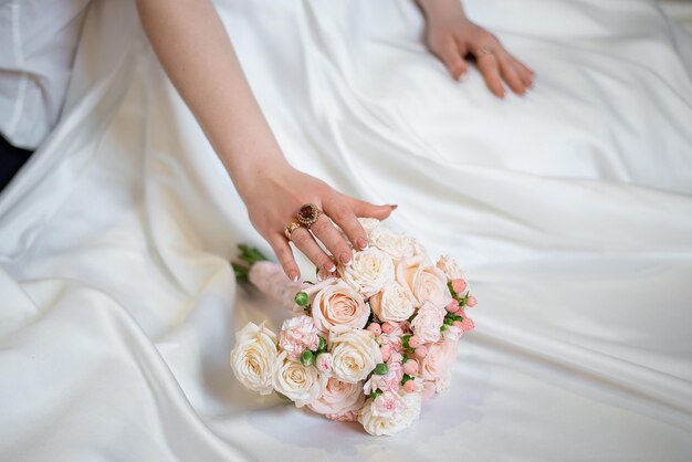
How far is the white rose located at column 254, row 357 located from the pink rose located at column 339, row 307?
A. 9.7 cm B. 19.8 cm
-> A
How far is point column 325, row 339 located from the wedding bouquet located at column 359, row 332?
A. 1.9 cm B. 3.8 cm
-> B
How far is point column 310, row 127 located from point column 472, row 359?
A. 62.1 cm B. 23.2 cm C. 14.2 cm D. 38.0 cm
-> D
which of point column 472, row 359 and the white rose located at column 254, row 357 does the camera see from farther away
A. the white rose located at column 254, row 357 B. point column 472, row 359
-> B
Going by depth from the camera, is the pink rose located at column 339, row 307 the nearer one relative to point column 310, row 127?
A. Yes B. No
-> A
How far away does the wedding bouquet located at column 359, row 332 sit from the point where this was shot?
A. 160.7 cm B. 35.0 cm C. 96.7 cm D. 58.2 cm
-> C
